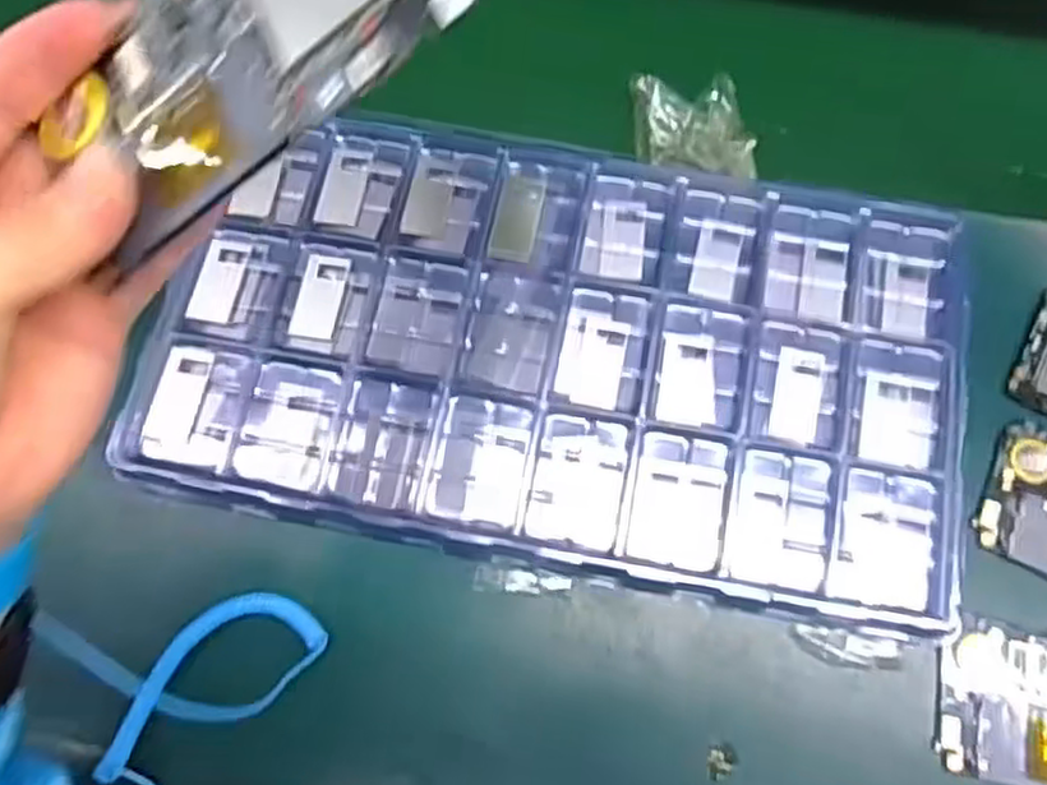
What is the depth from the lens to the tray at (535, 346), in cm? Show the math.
Edge pixels: (173, 288), (959, 435)
Physical size across the view ≈ 39.0 cm
Apparent size = √((959 − 173)² + (435 − 288)²) = 800 px
Focal length ≈ 860 px
Depth = focal length × physical size ÷ apparent size = 860 × 39.0 ÷ 800 = 41.9 cm
